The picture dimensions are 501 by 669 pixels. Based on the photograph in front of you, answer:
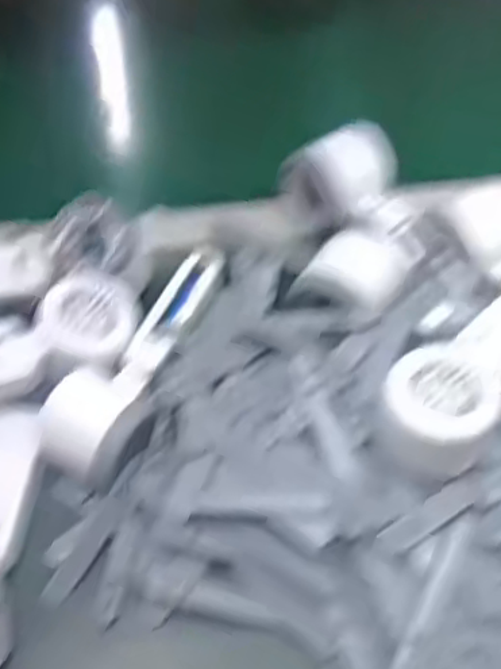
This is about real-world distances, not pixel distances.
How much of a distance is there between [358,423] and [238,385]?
0.233 feet

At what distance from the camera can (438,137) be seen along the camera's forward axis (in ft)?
4.853

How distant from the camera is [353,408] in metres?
0.457

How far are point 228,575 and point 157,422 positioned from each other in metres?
0.094

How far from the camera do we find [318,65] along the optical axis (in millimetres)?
1437

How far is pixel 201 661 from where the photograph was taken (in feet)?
1.329

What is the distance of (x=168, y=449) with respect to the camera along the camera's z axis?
0.429 meters

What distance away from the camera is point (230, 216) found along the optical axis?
0.572 m

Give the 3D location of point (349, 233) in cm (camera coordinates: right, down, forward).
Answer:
(6.1, -6.2, 52.9)

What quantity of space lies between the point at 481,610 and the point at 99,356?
0.825 feet

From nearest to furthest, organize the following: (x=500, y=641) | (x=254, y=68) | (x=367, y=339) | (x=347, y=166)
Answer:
(x=500, y=641) → (x=367, y=339) → (x=347, y=166) → (x=254, y=68)

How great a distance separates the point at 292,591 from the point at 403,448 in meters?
0.100

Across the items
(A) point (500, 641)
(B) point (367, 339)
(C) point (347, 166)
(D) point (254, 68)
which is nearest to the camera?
(A) point (500, 641)

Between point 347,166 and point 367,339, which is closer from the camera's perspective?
point 367,339

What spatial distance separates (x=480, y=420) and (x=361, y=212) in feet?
0.638

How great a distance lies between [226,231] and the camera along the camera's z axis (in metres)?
0.564

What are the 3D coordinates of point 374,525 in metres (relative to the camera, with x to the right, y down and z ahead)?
(0.065, 0.102, 0.421)

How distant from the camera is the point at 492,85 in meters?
1.445

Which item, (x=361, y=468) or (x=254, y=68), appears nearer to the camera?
(x=361, y=468)

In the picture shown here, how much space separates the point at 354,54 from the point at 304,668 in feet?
4.005

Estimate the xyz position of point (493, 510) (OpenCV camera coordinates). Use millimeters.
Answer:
(128, 95, 429)

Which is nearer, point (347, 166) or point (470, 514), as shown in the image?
point (470, 514)

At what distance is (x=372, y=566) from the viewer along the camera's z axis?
41.1 centimetres
